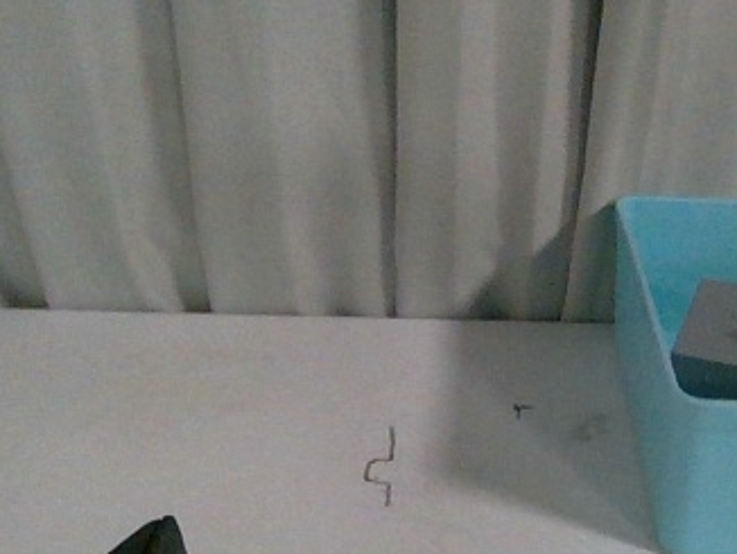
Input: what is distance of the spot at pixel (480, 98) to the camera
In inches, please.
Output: 22.0
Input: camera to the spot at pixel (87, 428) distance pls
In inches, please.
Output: 22.0
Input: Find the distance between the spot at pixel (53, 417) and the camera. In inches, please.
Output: 22.5
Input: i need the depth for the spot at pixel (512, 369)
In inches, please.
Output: 23.4
